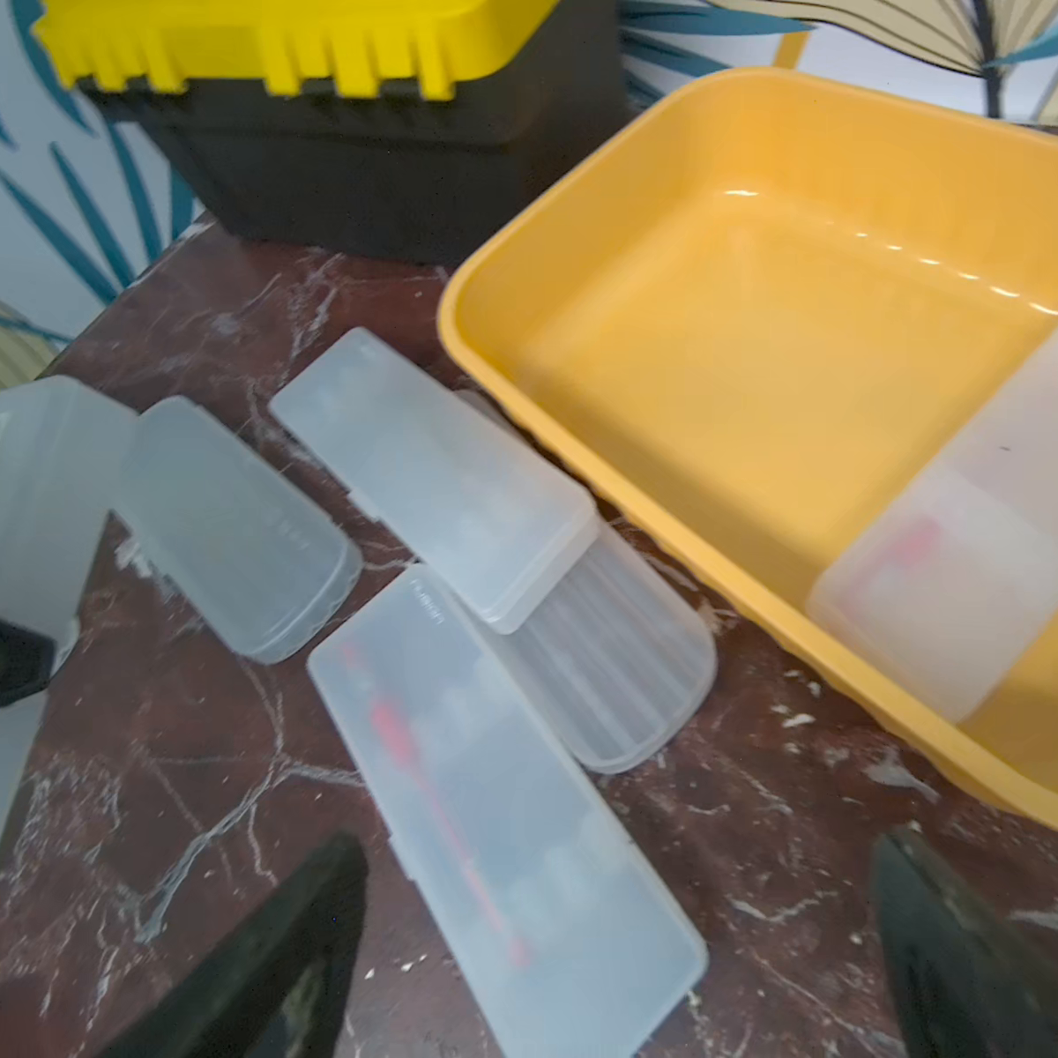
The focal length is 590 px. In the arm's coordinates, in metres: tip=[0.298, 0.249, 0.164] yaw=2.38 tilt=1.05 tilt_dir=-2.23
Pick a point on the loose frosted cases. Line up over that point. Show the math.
Loose frosted cases: at (495, 823)
Spot straight below the gripper: (690, 905)
Error right in the picture ≈ -0.072 m
Error up in the picture ≈ 0.024 m
Picture right, in the arm's axes = (cos(yaw), sin(yaw)) = (cos(2.38), sin(2.38)) = (-0.724, 0.690)
Picture up, in the arm's axes = (-sin(yaw), cos(yaw)) = (-0.690, -0.724)
Move = error right · picture right + error up · picture up = -0.072 · (-0.724, 0.690) + 0.024 · (-0.690, -0.724) = (0.036, -0.067) m
New position = tip + move = (0.298, 0.249) + (0.036, -0.067) = (0.334, 0.182) m
Length of the move = √(0.036² + (-0.067)²) = 0.076 m
Lined up to begin with (within 0.02 m)? 0.076 ≥ 0.02, so no
